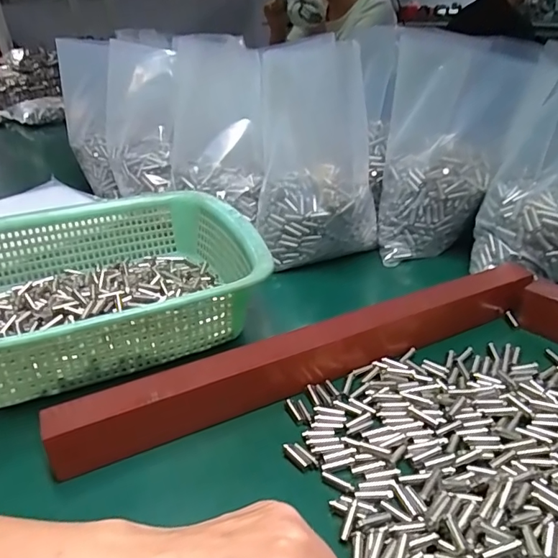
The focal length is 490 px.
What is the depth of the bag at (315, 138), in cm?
51.4
